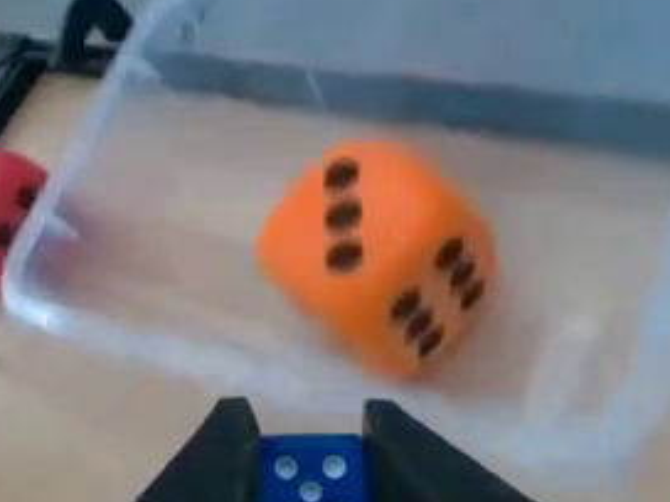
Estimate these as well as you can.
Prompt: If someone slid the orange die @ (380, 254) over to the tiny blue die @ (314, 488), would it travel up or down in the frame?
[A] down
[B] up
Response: A

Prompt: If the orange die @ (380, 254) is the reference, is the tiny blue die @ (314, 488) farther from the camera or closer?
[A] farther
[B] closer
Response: B

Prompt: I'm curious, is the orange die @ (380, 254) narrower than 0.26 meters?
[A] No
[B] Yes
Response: B

